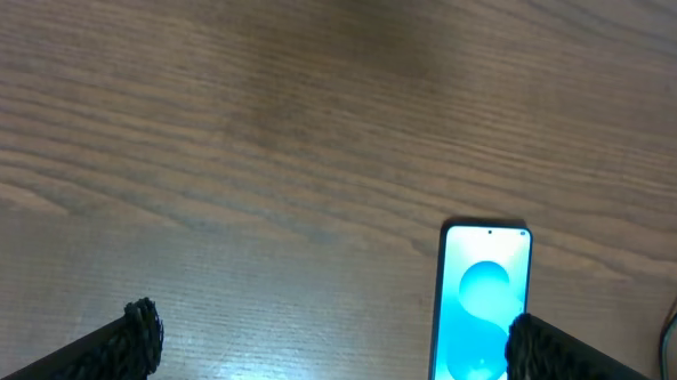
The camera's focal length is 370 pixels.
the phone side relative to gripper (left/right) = Right.
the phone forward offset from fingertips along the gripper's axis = 17.1 centimeters.
